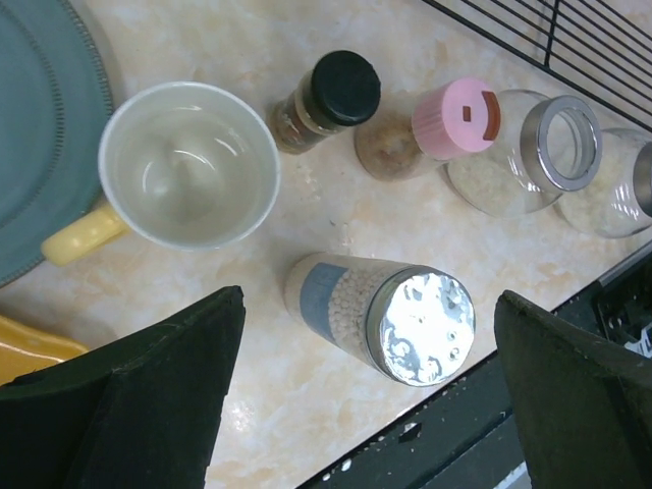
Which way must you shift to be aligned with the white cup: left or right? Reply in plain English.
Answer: Left, I think.
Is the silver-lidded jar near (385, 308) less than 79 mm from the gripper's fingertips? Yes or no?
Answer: Yes
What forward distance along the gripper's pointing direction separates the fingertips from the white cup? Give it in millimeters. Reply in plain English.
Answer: Estimated 150 mm.
